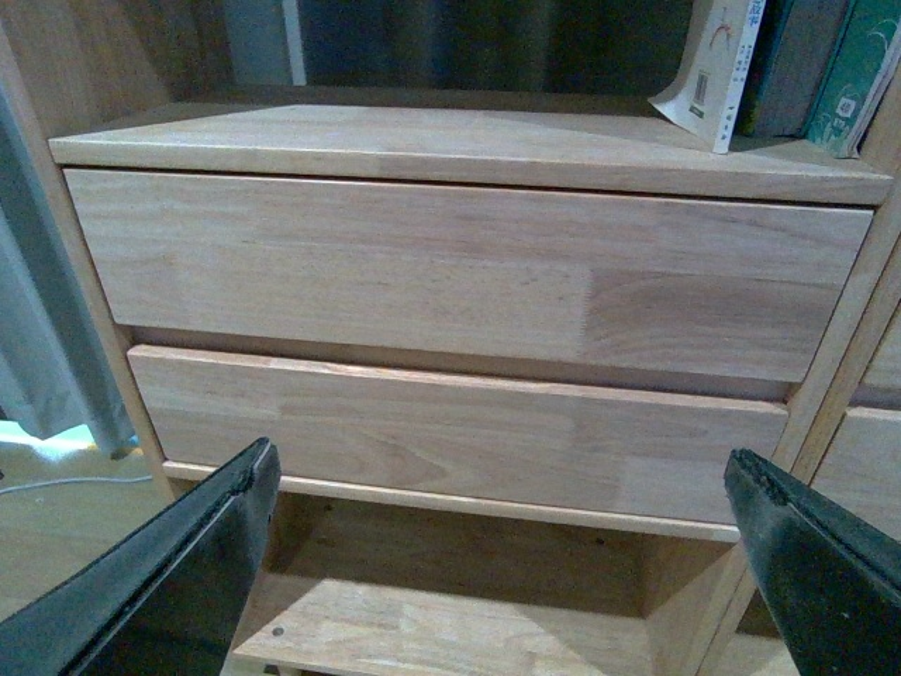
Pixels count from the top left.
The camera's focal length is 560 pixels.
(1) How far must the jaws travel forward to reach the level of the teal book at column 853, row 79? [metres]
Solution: About 0.323 m
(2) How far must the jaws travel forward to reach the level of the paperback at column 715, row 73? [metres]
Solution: About 0.347 m
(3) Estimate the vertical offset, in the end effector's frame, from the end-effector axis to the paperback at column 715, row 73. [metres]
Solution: Up by 0.040 m
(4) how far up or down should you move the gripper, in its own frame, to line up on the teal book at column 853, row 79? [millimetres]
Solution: Up by 38 mm
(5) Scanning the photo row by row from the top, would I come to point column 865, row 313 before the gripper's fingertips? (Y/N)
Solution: Y
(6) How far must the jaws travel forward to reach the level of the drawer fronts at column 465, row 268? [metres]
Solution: About 0.295 m
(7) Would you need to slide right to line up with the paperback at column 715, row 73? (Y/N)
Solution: Y
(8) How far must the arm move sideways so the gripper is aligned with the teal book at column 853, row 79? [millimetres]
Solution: Right by 255 mm
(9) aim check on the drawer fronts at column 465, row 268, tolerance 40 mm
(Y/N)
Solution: N
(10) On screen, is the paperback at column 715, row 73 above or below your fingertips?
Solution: Above
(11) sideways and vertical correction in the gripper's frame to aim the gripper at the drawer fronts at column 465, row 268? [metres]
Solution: Right by 0.002 m, down by 0.082 m
